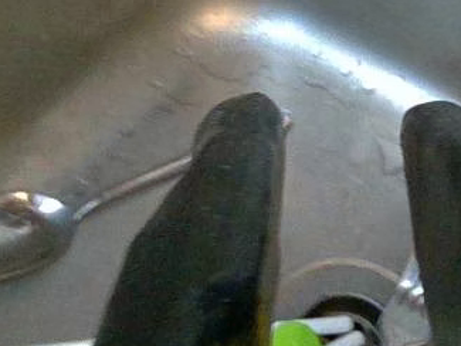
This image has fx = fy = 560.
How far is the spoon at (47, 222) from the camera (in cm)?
27.2
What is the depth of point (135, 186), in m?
0.293
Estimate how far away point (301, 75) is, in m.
0.330
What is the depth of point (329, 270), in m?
0.283
